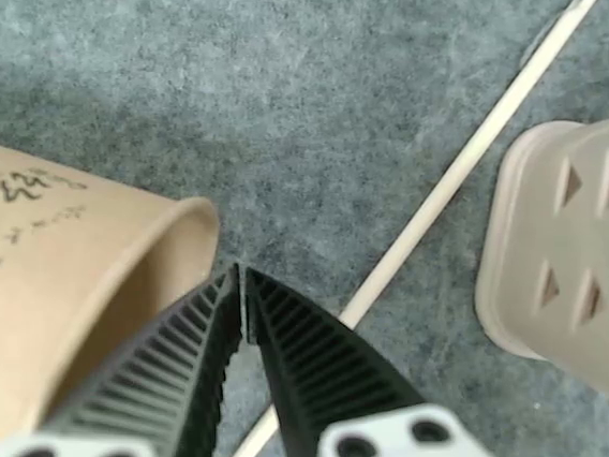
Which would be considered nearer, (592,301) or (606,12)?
(592,301)

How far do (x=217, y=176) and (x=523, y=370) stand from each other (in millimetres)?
118

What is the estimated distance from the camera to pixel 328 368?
0.299 feet

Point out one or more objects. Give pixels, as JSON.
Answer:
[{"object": "fallen paper cup", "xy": [50, 271]}]

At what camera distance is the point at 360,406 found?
8.3 centimetres

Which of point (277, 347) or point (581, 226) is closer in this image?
point (277, 347)

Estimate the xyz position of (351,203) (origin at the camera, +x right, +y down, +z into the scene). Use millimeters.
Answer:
(15, -8, 151)

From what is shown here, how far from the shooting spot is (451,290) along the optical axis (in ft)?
0.519

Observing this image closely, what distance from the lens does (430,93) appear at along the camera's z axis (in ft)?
0.496

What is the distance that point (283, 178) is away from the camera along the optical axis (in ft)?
0.489

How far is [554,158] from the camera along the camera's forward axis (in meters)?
0.143

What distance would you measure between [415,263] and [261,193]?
0.054 m

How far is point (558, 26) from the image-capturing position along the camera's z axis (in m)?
0.155

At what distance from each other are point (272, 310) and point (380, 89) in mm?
79

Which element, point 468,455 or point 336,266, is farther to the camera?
point 336,266

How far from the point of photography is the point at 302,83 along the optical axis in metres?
0.147

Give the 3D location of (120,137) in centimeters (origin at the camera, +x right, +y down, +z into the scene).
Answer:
(-5.6, -2.7, 14.5)

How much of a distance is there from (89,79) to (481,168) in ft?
0.407
